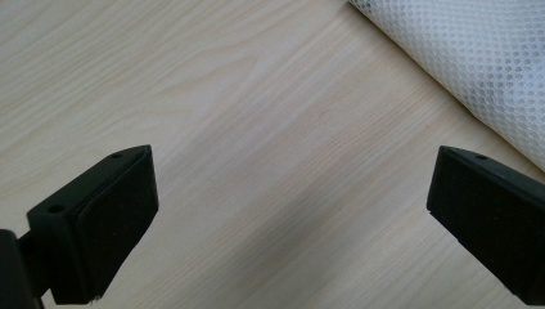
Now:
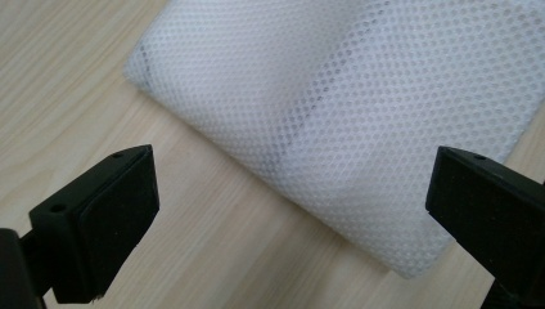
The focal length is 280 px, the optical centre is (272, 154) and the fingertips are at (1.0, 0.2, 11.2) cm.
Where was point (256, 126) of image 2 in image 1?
[474, 54]
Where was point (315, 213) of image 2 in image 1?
[519, 144]
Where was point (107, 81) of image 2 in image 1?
out of view
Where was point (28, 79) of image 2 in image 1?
out of view
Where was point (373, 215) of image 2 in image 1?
out of view
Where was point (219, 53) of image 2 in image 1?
out of view
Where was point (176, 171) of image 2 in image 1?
[373, 83]
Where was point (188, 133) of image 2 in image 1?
[391, 50]
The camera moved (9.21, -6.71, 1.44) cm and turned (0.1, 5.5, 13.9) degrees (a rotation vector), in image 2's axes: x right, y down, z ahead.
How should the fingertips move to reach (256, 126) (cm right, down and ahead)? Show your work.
Same point in image 1: (474, 54)
Lens distortion: small
Without the rotation = (474, 54) rotated by (-0.1, -5.5, -13.9) degrees = (408, 20)
Shift in x = 408 - 256 = 152 px
Pixels from centre = 408 - 272 = 136 px
Depth = (focal length × move right - pixels from centre × move ahead) / shift = (280 × 9.21 - 136 × 1.44) / 152 = (2578.8 - 195.84) / 152 = 2382.96 / 152 = 15.7 cm
Right of the camera = (x - centre x) × depth / focal length = (256 - 272) × 15.7 / 280 = -0.9 cm
Down from the camera = (y - centre y) × depth / focal length = (126 - 154) × 15.7 / 280 = -1.6 cm
From the fingertips = (right, down, depth) - fingertips = (-0.9, -1.6, 15.7) - (1.0, 0.2, 11.2) = (-1.9, -1.8, 4.5) cm
Between the fingers? no
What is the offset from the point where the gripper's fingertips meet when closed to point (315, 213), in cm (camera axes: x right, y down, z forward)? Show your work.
Same point in image 1: (519, 144)
Lens distortion: small
Without the rotation = (519, 144) rotated by (-0.1, -5.5, -13.9) degrees = (466, 94)
Shift in x = 466 - 315 = 151 px
Pixels from centre = 466 - 272 = 194 px
Depth = (focal length × move right - pixels from centre × move ahead) / shift = (280 × 9.21 - 194 × 1.44) / 151 = (2578.8 - 279.36) / 151 = 2299.44 / 151 = 15.2 cm
Right of the camera = (x - centre x) × depth / focal length = (315 - 272) × 15.2 / 280 = 2.3 cm
Down from the camera = (y - centre y) × depth / focal length = (213 - 154) × 15.2 / 280 = 3.2 cm
From the fingertips = (right, down, depth) - fingertips = (2.3, 3.2, 15.2) - (1.0, 0.2, 11.2) = (1.3, 3.0, 4.0) cm
Between the fingers? no
